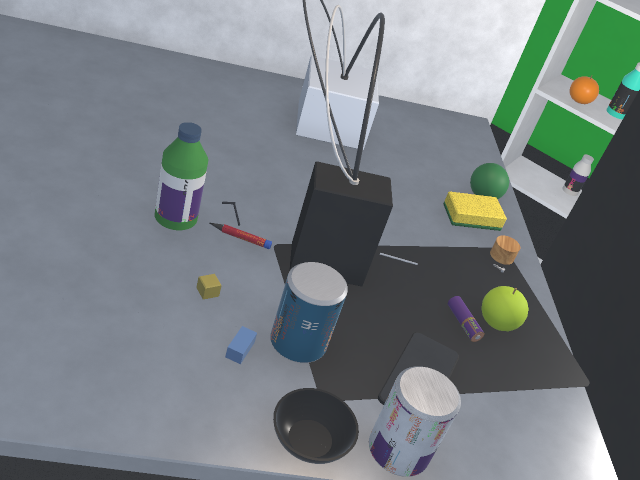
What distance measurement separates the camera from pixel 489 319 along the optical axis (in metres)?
1.07

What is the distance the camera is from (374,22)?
46.92 inches

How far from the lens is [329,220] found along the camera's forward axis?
102.1 centimetres

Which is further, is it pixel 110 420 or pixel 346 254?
pixel 346 254

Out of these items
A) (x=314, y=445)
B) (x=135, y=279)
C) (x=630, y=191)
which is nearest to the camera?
(x=314, y=445)

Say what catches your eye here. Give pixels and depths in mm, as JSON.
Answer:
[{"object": "bottle", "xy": [181, 179], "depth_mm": 1037}, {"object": "marker", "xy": [243, 235], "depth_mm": 1104}]

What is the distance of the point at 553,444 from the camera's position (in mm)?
957

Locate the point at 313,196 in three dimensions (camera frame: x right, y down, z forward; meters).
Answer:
(-0.008, -0.056, 0.998)

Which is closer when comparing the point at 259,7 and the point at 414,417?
the point at 414,417

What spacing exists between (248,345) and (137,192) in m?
0.34

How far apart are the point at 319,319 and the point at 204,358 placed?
5.85 inches

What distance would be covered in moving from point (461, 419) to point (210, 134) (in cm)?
64.3

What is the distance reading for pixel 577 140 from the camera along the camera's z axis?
3487 millimetres

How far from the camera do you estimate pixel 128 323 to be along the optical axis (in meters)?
0.94

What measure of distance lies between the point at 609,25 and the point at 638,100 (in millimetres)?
1820

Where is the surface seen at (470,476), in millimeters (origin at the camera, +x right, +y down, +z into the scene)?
(174, 273, 889)

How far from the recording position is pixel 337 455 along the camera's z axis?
2.775ft

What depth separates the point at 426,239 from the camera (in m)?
1.22
